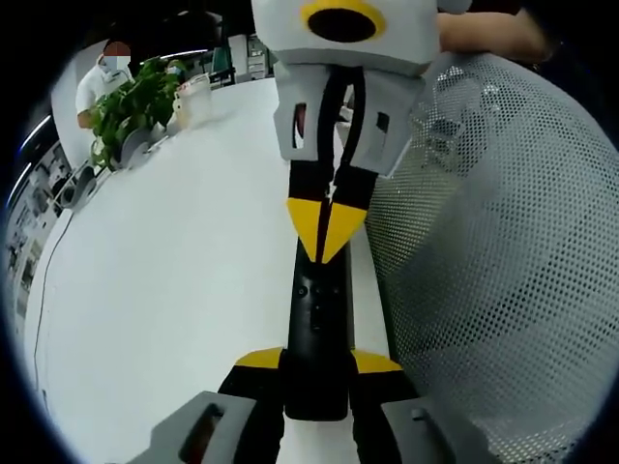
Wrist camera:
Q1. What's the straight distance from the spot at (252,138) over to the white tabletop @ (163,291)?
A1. 28.8 centimeters

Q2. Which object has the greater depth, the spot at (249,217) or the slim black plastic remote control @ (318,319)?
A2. the spot at (249,217)

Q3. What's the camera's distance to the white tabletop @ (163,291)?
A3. 14.5 centimeters

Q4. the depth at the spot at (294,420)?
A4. 9.7 centimeters

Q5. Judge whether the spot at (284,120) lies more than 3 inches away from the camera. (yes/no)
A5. yes

